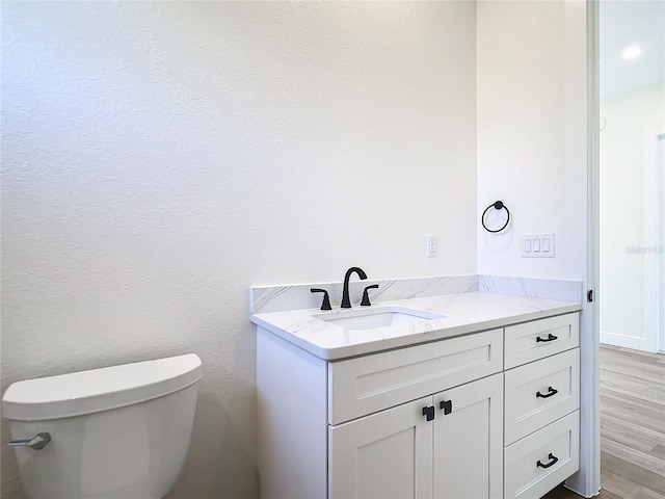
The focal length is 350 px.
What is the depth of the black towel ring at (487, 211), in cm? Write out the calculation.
Edge pixels: (497, 200), (497, 234)
Physical span ~ 18.1 cm
Span in the image = 234 - 200 = 34 px
Distance from the camera = focal length * physical span / span in the image = 350 * 18.1 / 34 = 186.3 cm
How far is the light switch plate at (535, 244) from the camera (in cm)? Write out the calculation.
Edge pixels: (520, 245), (555, 245)
Physical span ~ 16.5 cm
Span in the image = 555 - 520 = 35 px
Distance from the camera = focal length * physical span / span in the image = 350 * 16.5 / 35 = 165.0 cm
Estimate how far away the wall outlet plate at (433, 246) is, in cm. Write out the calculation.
Edge pixels: (432, 235), (432, 257)
Physical span ~ 11.7 cm
Span in the image = 257 - 235 = 22 px
Distance from the camera = focal length * physical span / span in the image = 350 * 11.7 / 22 = 186.1 cm
